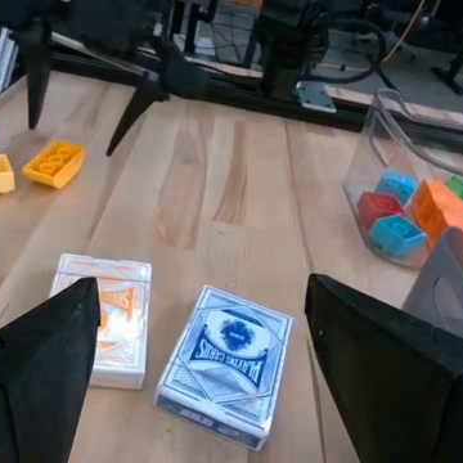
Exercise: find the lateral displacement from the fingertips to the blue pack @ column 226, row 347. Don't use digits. Two centimetres right.
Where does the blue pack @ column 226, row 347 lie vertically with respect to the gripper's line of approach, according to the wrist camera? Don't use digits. Eleven centimetres down.
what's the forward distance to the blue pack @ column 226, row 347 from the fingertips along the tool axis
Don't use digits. Thirteen centimetres.
